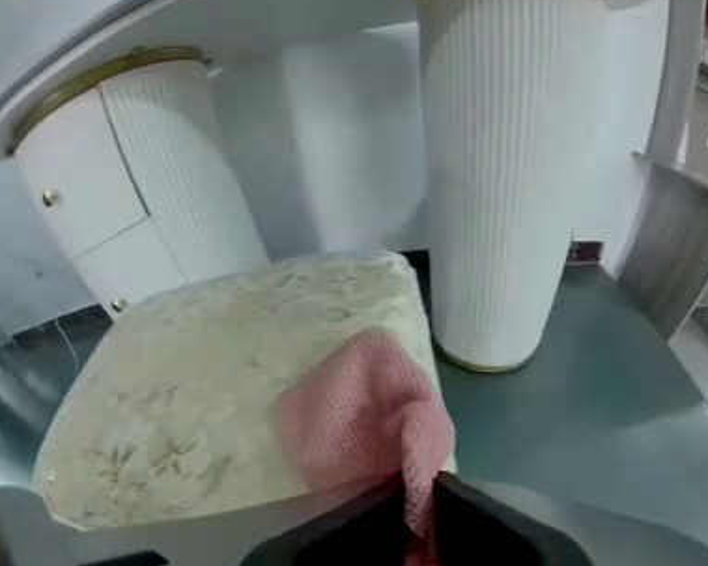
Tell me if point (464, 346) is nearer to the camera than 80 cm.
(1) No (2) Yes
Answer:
2
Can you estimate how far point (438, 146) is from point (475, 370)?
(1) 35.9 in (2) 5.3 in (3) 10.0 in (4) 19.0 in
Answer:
4
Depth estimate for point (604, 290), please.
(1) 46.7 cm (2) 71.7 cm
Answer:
2
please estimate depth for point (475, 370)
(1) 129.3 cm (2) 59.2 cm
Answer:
2
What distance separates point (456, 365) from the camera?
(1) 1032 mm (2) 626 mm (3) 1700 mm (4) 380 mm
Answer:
2
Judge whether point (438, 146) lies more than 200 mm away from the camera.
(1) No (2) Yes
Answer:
2
